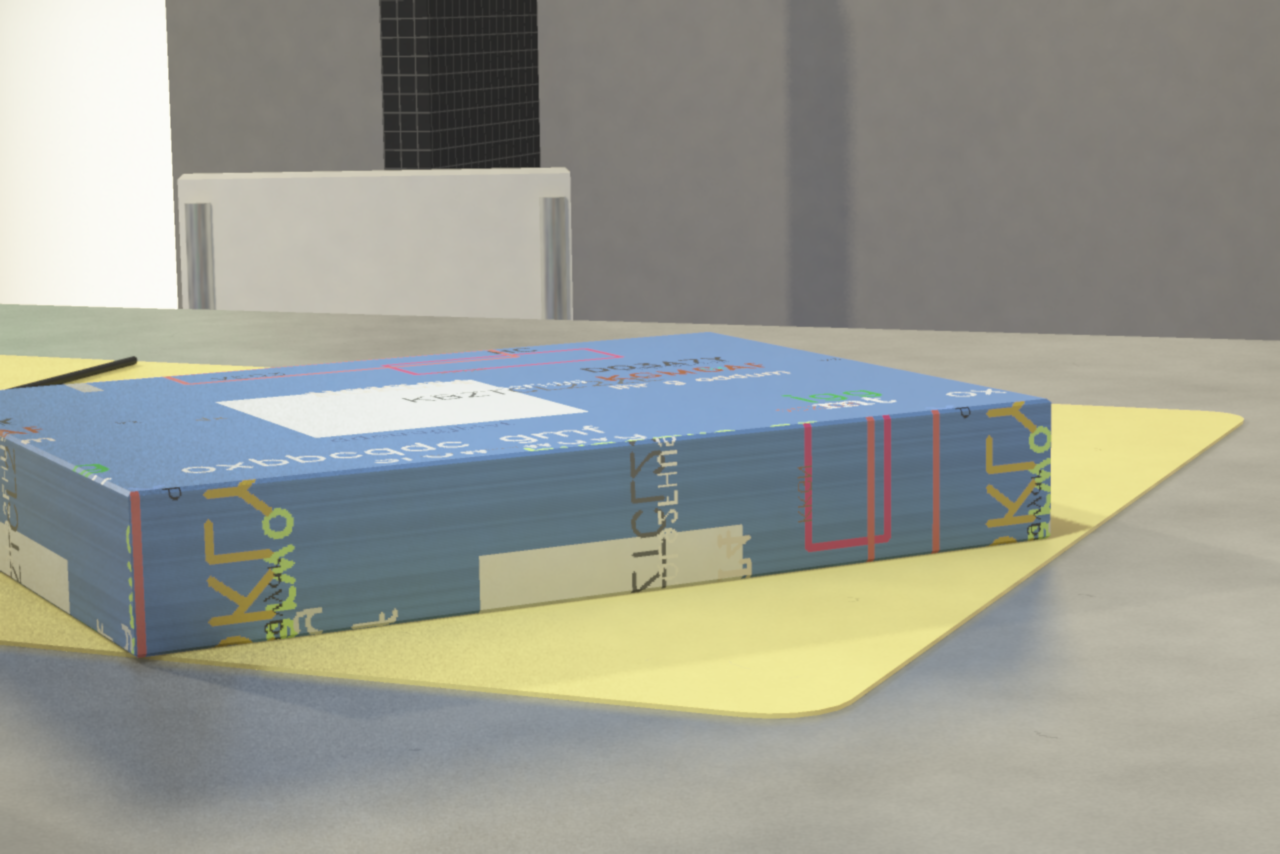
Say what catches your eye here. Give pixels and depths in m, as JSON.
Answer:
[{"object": "box", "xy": [493, 483], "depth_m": 0.550}]

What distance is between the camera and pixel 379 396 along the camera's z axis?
24.95 inches

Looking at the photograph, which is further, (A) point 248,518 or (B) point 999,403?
(B) point 999,403

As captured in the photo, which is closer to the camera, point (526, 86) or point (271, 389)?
point (271, 389)

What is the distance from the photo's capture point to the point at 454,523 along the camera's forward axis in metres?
0.547

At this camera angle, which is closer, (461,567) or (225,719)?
(225,719)

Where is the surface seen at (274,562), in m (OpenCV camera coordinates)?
(-0.070, 0.026, 0.530)

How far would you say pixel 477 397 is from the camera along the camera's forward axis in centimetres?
63.0

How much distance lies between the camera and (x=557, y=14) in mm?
5487

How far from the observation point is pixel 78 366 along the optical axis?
0.940m

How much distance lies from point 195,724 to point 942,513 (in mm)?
195

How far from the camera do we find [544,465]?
55.5 cm

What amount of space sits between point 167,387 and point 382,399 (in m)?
0.059

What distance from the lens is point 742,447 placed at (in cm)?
57.7

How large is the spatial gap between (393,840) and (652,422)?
19.5 centimetres

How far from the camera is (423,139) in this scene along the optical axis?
362.3 centimetres

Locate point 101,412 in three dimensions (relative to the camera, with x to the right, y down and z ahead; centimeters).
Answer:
(-12.0, -0.3, 61.6)

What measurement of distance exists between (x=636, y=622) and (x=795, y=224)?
4.611 m
